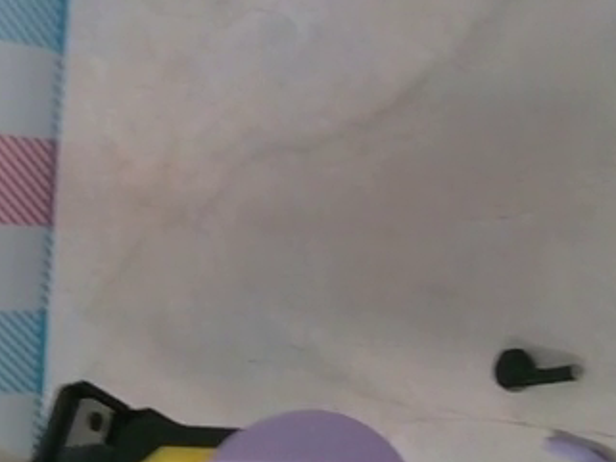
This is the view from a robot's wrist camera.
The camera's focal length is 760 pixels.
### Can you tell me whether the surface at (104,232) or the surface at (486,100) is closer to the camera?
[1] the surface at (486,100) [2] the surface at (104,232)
1

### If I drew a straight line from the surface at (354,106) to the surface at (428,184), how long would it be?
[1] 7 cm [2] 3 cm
1

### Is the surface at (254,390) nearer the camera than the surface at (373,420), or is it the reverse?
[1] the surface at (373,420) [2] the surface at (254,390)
1

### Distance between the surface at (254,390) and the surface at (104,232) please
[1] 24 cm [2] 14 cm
1

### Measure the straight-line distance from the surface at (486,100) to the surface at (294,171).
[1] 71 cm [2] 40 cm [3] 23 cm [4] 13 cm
4

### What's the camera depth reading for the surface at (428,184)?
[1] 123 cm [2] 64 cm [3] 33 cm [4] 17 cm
3

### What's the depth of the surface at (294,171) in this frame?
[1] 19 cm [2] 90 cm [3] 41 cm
3

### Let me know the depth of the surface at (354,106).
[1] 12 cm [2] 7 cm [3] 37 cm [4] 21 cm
3

